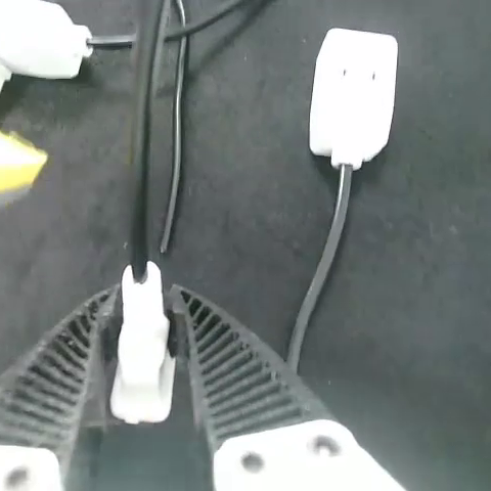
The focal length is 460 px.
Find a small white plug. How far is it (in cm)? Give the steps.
Pixel: (140, 398)
Endpoints: (119, 340), (167, 345)
Size in pixels = √((167 - 119)² + (345 - 340)²) = 48 px
Physical size ≈ 1.2 cm
Distance from the camera = focal length × physical size / size in pixels = 460 × 1.2 / 48 = 11.5 cm
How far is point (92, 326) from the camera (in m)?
0.109
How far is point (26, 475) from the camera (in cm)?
7.2
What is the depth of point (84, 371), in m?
0.095
